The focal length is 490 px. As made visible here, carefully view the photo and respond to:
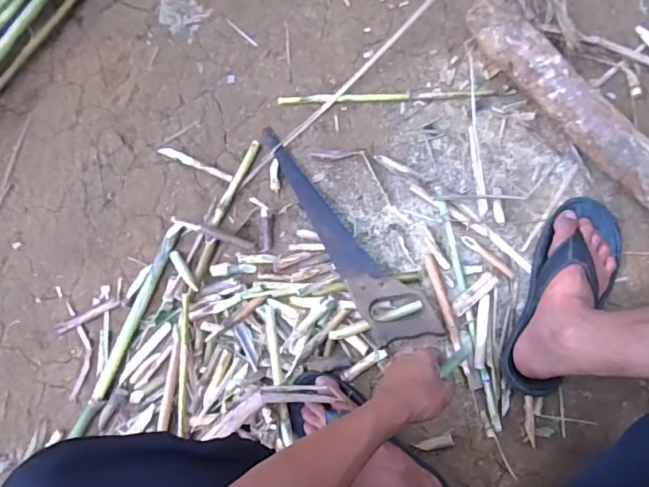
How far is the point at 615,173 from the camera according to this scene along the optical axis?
0.635 meters

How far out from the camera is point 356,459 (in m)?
0.396

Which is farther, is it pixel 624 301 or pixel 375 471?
pixel 624 301

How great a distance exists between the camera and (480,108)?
75.1 cm

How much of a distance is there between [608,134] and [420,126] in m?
0.269

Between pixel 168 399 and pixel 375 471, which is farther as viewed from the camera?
pixel 168 399

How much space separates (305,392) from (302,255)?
0.210m

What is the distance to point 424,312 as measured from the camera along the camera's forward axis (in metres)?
0.681

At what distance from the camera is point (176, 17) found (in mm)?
925

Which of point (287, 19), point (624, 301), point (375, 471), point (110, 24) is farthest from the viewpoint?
point (110, 24)

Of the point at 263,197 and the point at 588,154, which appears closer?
the point at 588,154

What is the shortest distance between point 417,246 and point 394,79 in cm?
27.1

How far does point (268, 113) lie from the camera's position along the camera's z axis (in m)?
0.840

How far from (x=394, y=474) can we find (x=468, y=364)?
0.192 m

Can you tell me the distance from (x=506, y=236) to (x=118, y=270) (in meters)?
0.636

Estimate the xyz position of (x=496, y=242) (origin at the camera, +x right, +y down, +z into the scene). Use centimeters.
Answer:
(25.6, 0.0, 70.0)

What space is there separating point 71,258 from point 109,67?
340mm

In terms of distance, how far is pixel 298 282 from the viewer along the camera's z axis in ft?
2.489

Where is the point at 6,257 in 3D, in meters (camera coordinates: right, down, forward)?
(-0.550, 0.032, 0.931)

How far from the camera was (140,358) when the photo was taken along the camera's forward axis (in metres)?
0.819

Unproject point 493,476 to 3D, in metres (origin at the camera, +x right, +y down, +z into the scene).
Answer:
(0.239, 0.328, 0.633)

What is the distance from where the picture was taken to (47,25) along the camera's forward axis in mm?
972

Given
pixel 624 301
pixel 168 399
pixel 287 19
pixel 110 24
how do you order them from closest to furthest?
pixel 624 301 < pixel 168 399 < pixel 287 19 < pixel 110 24
